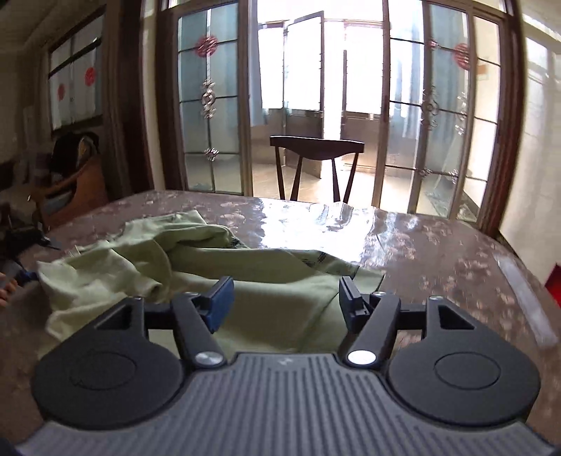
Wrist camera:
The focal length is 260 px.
**Find the depth of the dark wooden chair at (316, 153). Reply in plain English.**
About 1.3 m.

**What distance separates the dark wooden chair at (316, 153) from the wooden armchair at (69, 190)? Reply in plain English.**
That's roughly 2.3 m.

**Tell me the distance between the camera and the point at (74, 263). Reply in plain English.**
Somewhere near 0.4 m.

**Of the point at (178, 168) and the point at (455, 76), is the latter farther from the camera?**
no

**What's nearer the camera in this picture, the point at (89, 231) or the wooden armchair at (69, 190)? Reply in plain English.**
The point at (89, 231) is closer.

**Of the point at (222, 124) and the point at (455, 186), which sits deeper in the scene? Reply in plain English.**
The point at (222, 124) is farther.

